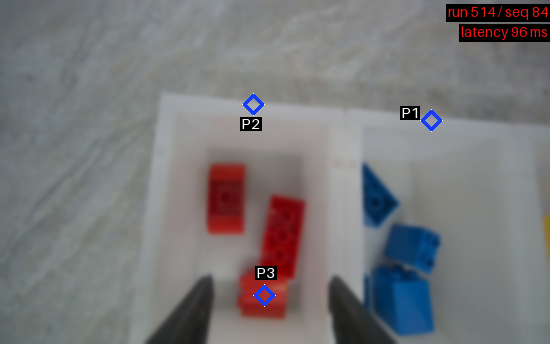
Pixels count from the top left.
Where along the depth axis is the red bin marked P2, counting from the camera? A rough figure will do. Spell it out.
One hundred twenty-six millimetres

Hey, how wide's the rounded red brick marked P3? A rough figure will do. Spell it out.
Thirty-nine millimetres

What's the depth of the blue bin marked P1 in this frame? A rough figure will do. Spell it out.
One hundred thirty-two millimetres

